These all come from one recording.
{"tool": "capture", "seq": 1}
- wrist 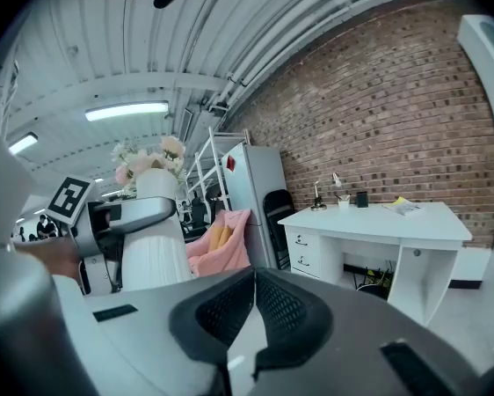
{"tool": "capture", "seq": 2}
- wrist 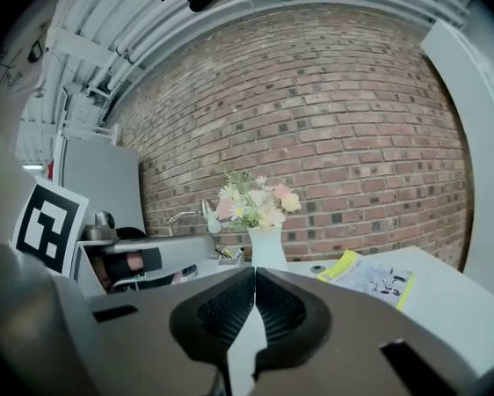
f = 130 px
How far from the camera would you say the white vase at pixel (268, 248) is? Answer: 0.26 m
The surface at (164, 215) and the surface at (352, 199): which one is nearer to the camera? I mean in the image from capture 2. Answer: the surface at (352, 199)
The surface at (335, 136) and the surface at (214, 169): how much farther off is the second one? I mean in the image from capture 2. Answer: 0.20 m
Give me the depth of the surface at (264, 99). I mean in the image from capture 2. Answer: 0.55 m
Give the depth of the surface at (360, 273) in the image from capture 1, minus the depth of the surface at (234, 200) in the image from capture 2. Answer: 0.68 m
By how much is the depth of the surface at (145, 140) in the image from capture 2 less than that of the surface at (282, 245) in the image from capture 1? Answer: 0.43 m
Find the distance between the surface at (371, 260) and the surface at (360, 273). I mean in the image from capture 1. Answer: 0.19 m
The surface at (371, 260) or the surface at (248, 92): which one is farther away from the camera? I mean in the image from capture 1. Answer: the surface at (248, 92)
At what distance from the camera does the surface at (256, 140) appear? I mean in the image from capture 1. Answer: 1.94 m
